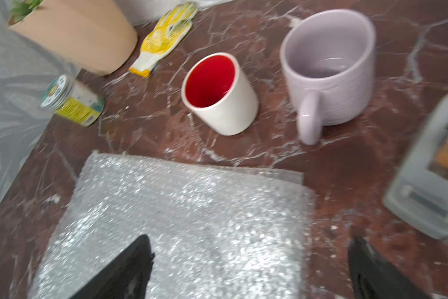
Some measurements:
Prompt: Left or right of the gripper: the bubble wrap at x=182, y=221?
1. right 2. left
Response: 2. left

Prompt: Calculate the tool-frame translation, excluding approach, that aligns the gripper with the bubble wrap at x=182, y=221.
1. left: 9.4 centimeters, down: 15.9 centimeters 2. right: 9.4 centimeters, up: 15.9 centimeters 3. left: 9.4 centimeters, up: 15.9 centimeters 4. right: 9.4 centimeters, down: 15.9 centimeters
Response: 1. left: 9.4 centimeters, down: 15.9 centimeters

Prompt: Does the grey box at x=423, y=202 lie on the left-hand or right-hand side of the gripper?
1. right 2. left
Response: 1. right

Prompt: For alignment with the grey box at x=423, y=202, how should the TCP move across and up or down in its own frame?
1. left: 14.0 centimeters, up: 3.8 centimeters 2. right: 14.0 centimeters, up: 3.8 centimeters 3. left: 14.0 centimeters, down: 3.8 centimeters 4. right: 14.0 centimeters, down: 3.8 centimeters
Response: 4. right: 14.0 centimeters, down: 3.8 centimeters

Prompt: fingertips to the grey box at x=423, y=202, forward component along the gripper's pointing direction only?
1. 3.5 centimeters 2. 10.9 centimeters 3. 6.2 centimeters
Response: 3. 6.2 centimeters

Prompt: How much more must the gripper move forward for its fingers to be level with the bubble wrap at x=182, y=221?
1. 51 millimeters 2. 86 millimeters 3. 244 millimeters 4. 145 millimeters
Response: 4. 145 millimeters

